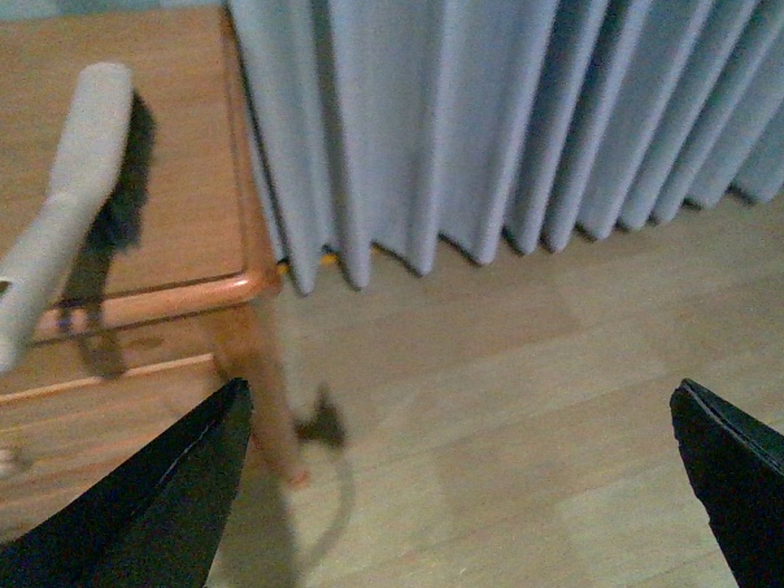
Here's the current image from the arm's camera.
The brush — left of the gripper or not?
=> yes
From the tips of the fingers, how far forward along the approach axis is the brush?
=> ~237 mm
